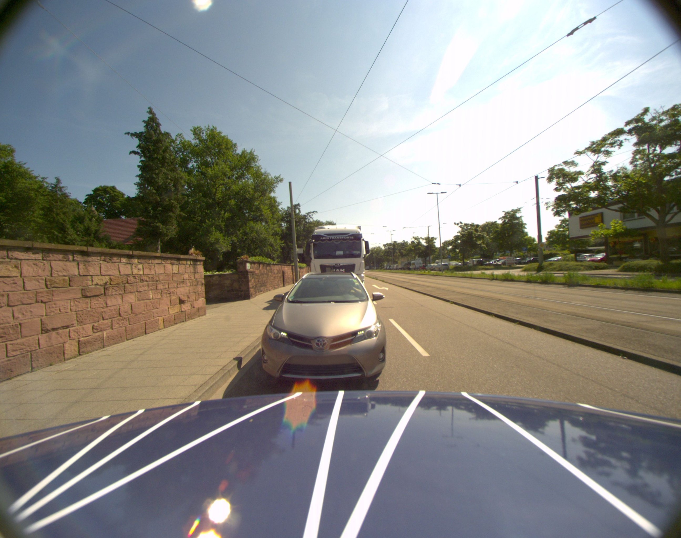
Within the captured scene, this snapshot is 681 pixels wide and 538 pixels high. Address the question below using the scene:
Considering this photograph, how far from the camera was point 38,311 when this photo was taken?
3.68 metres

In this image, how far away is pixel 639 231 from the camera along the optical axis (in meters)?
23.7

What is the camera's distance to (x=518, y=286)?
1380 centimetres

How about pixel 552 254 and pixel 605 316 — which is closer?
pixel 605 316

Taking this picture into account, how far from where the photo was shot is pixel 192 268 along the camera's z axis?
7519 millimetres

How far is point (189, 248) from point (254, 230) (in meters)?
14.1

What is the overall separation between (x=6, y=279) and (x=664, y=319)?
42.0ft

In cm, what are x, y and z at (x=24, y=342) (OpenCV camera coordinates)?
(-467, 104, 352)

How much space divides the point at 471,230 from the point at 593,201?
21.4 m

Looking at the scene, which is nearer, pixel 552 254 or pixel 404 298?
pixel 404 298

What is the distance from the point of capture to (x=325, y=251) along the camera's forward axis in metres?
12.6

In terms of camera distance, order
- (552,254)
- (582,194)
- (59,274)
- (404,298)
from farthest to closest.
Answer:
(552,254)
(582,194)
(404,298)
(59,274)

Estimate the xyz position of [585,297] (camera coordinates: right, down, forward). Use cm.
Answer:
(955, 101, 936)

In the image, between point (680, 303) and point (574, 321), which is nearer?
point (574, 321)

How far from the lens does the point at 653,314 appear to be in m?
6.25

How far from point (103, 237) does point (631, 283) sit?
34390 millimetres

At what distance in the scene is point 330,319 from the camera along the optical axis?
3459mm

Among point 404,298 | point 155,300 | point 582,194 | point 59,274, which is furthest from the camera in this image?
point 582,194

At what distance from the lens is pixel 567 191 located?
854 inches

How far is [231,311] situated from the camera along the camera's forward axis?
32.9 ft

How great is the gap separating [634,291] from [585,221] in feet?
85.9

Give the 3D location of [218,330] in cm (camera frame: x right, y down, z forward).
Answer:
(-337, 159, 653)

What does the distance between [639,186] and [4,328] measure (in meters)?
29.1
